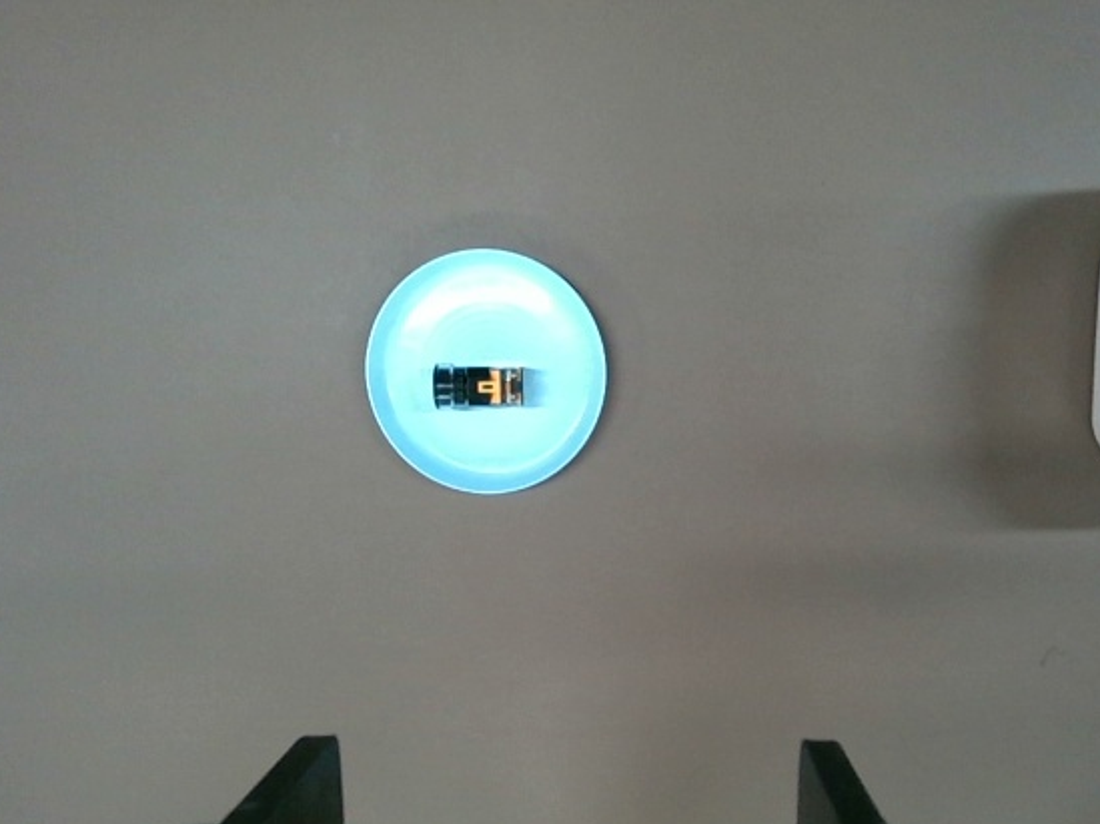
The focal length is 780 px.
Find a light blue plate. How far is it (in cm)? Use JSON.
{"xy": [473, 309], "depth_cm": 59.5}
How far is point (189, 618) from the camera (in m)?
0.65
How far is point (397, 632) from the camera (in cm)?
65.1
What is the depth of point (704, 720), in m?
0.66
